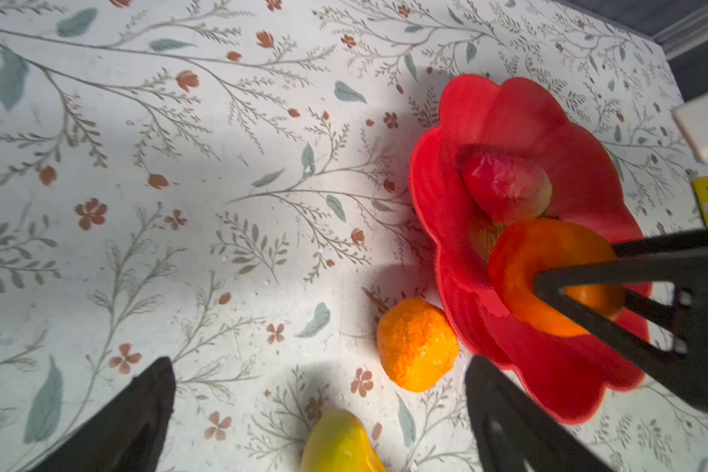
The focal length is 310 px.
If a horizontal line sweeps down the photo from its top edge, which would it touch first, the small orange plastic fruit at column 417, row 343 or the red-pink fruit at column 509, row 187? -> the red-pink fruit
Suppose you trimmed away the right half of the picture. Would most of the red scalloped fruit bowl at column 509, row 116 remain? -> no
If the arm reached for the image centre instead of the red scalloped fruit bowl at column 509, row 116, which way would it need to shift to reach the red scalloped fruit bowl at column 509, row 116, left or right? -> right
